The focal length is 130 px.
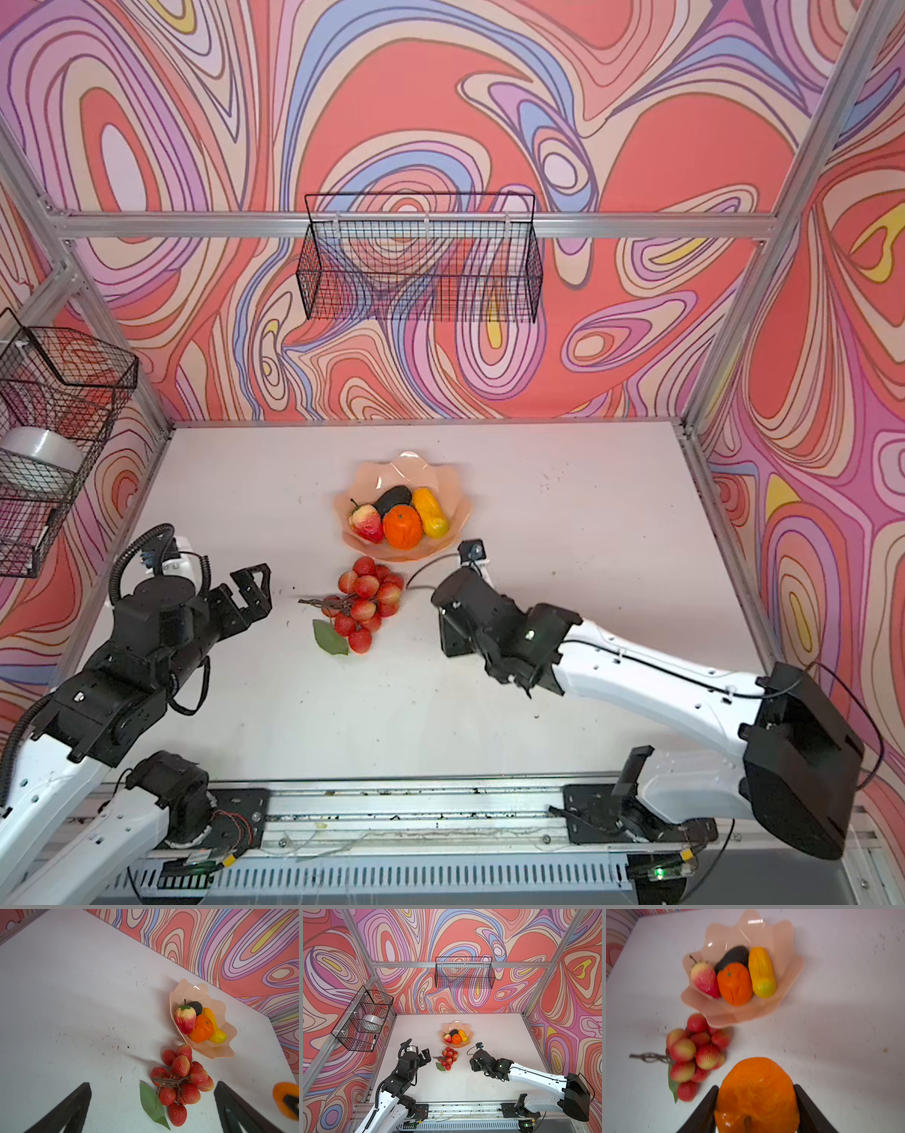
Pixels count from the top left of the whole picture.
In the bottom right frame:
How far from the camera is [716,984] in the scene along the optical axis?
0.854 ft

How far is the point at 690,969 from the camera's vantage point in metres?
0.292

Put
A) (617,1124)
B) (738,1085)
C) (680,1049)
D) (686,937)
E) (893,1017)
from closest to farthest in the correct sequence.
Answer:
(738,1085)
(680,1049)
(893,1017)
(617,1124)
(686,937)

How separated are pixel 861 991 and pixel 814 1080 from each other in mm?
190

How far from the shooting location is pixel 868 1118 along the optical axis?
0.633 feet

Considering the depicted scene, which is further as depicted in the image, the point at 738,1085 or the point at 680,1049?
the point at 680,1049

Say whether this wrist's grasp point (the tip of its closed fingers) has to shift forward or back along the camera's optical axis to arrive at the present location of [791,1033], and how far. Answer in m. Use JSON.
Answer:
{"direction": "forward", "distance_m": 0.160}

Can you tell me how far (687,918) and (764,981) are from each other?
0.437 meters

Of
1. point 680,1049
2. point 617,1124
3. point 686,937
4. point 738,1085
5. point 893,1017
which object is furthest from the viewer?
point 686,937

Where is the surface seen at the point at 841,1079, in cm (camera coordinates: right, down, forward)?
(14.6, 9.3, 21.5)

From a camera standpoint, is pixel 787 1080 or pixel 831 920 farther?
pixel 831 920

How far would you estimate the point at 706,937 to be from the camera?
0.302 m

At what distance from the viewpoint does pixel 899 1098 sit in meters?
0.192

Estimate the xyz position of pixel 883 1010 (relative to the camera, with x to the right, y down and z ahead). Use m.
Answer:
(0.235, -0.019, 0.230)

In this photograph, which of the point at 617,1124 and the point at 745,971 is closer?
the point at 745,971

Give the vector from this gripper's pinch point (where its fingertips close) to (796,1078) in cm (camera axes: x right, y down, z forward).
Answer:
(7.6, 4.9, 13.5)

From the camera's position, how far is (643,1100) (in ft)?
0.933

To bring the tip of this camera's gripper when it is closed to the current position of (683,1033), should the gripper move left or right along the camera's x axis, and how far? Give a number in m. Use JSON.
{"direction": "left", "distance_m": 0.134}

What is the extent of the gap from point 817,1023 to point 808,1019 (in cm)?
1.8

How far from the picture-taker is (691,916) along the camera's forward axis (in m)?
0.447

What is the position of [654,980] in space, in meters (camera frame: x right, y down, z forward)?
(-0.319, -0.120, 0.394)

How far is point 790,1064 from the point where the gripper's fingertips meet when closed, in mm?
161

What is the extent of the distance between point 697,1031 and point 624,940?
620 mm

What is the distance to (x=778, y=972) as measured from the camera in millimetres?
273

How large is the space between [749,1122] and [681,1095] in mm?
225

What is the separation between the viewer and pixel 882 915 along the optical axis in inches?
11.18

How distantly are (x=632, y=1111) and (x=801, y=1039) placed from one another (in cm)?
40.0
